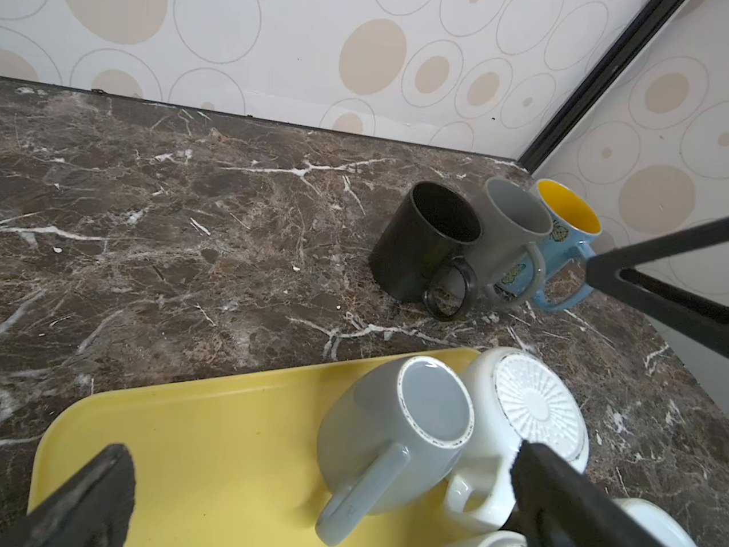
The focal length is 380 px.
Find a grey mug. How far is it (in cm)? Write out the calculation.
Pixel: (356, 442)
Edges: (323, 476), (468, 391)
Size in pixels = √((468 - 323)² + (476 - 391)²) = 168 px
Physical size ≈ 11.8 cm
Depth = focal length · physical size / size in pixels = 380 · 11.8 / 168 = 26.7 cm
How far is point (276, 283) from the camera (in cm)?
37.5
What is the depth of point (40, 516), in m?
0.070
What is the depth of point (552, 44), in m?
0.626
